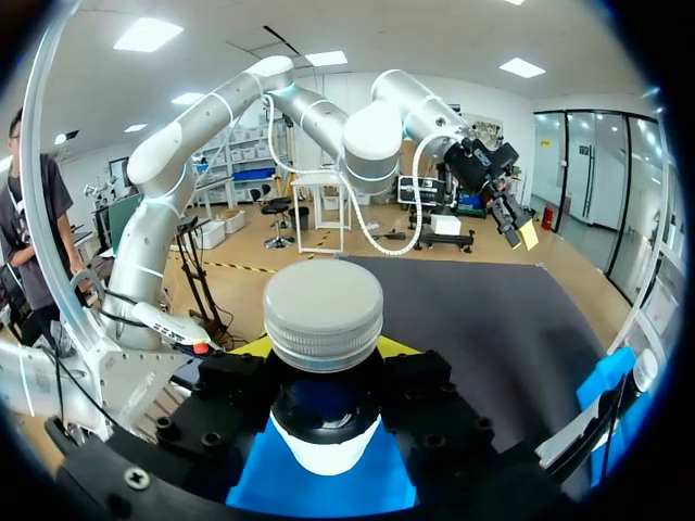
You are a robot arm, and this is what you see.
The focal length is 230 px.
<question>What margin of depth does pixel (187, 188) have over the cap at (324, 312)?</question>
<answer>about 34.1 centimeters</answer>
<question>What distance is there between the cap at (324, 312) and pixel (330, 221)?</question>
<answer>about 299.3 centimeters</answer>
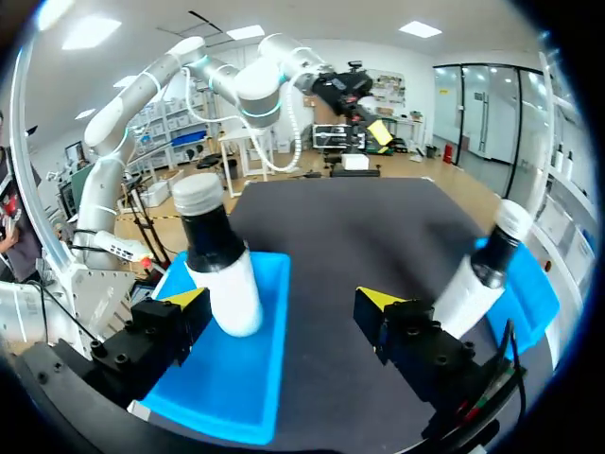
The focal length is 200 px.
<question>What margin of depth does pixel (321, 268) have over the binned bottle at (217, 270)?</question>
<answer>about 17.7 centimeters</answer>
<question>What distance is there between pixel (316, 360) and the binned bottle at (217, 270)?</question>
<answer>about 16.2 centimeters</answer>
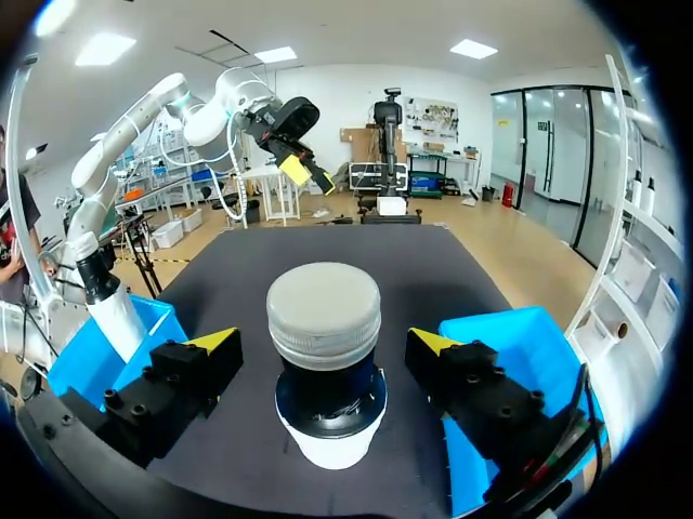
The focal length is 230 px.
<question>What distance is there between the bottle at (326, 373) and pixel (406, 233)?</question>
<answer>about 56.3 centimeters</answer>
